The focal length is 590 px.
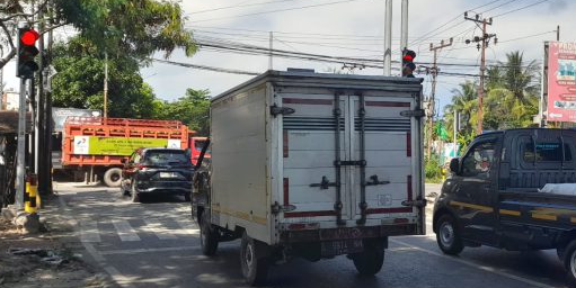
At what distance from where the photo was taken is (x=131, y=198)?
65.5ft

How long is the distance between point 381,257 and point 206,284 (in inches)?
89.4

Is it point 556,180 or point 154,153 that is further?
point 154,153

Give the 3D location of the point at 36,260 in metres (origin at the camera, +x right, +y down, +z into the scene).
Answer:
(-3.72, 1.73, 9.09)

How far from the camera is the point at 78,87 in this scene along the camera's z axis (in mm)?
39372

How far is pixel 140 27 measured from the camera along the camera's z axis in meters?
17.1

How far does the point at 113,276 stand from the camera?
8183 millimetres

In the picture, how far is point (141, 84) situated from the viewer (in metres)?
43.3

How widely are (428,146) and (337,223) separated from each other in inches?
1383

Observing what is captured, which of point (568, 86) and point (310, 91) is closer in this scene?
point (310, 91)

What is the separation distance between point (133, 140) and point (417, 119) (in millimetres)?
21432

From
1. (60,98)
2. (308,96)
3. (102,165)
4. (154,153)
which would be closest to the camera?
(308,96)

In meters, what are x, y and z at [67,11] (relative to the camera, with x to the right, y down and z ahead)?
(-4.63, -2.79, 12.81)

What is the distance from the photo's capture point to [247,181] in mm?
7388

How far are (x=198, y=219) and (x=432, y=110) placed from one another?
105 ft

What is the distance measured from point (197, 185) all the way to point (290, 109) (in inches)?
150

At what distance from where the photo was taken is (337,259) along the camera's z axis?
9.12m

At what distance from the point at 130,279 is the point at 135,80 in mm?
35483

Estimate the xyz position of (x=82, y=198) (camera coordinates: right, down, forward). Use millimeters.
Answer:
(-6819, 1823, 20296)

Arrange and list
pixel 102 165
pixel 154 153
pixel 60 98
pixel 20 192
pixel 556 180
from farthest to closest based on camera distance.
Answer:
pixel 60 98 → pixel 102 165 → pixel 154 153 → pixel 20 192 → pixel 556 180

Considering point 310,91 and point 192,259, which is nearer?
point 310,91

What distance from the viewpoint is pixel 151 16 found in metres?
17.5

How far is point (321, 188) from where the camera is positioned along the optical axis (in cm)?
681
